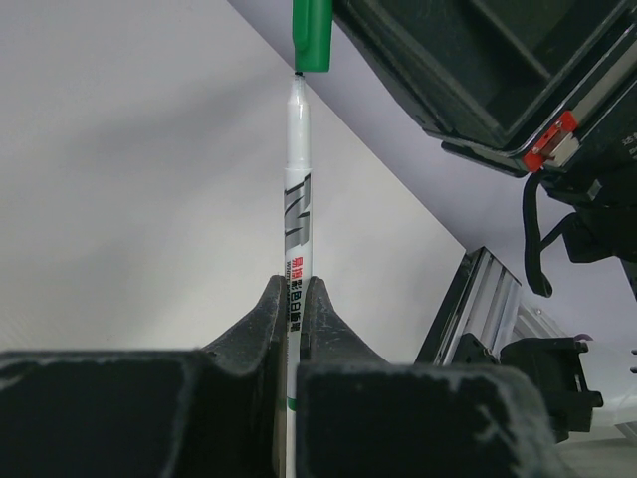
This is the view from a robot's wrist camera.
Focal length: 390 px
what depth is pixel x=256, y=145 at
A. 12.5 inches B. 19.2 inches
B
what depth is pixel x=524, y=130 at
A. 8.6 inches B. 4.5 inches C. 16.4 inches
B
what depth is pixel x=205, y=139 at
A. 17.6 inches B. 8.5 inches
A
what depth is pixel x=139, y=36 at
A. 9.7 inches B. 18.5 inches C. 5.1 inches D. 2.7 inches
B
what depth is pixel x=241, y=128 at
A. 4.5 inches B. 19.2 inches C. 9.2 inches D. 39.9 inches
B
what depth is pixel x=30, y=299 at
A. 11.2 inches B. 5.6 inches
A
